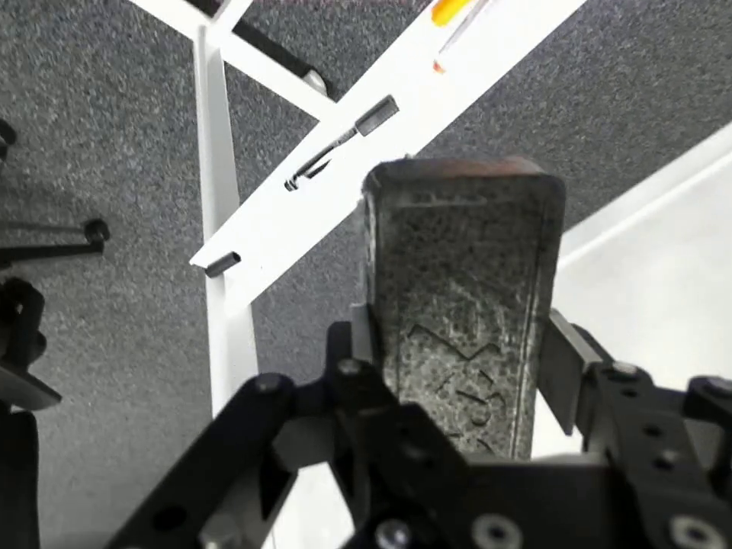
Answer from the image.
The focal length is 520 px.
Distance from camera: which is greater, the dark eraser at (464, 305) or point (522, 42)?
(A) the dark eraser at (464, 305)
(B) point (522, 42)
-> (B)
From this vantage point, how far off is point (394, 180)?
(A) 5 centimeters
(B) 14 centimeters
(C) 9 centimeters
(D) 24 centimeters
-> (B)
Quick one: depth of point (703, 303)?
(A) 42 centimeters
(B) 19 centimeters
(C) 28 centimeters
-> (C)
Does point (103, 496) lie farther from the camera than point (592, 136)?
(A) Yes
(B) No
-> (A)
How far away from the viewer does point (434, 328) sit?
(A) 3 centimeters
(B) 15 centimeters
(C) 7 centimeters
-> (B)
Report the depth value at point (309, 229).
(A) 58 centimeters
(B) 82 centimeters
(C) 116 centimeters
(D) 165 centimeters
-> (A)
In the actual world, the dark eraser at (464, 305) is how far from point (309, 229)?
(A) 44 centimeters
(B) 95 centimeters
(C) 20 centimeters
(D) 9 centimeters
-> (A)
distance point (522, 42) and point (394, 180)
(A) 72 centimeters
(B) 37 centimeters
-> (B)
